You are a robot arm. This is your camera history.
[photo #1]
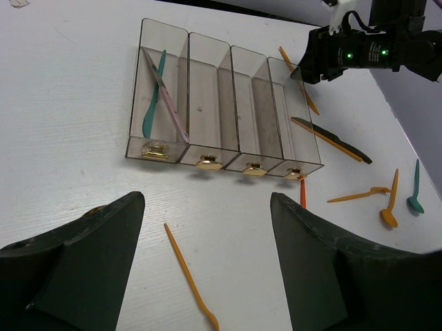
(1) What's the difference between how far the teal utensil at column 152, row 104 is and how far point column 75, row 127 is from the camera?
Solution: That's about 6.1 cm.
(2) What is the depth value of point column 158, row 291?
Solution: About 34.7 cm.
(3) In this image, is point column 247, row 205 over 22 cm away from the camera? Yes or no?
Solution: Yes
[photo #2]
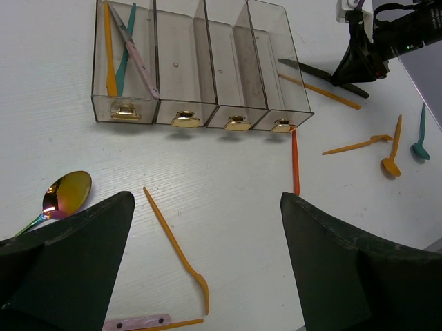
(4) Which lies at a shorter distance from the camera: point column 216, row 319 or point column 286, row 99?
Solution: That would be point column 216, row 319.
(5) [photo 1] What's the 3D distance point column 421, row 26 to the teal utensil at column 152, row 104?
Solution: approx 44.4 cm
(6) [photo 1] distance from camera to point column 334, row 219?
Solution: About 50.5 cm from the camera.
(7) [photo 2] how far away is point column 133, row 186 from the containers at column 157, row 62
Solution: I'd say 16.7 cm.
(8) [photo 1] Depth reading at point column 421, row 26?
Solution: Its depth is about 42.2 cm.
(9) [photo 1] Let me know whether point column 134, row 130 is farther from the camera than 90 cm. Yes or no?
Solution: No
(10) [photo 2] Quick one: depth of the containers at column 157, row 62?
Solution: Around 35.7 cm.
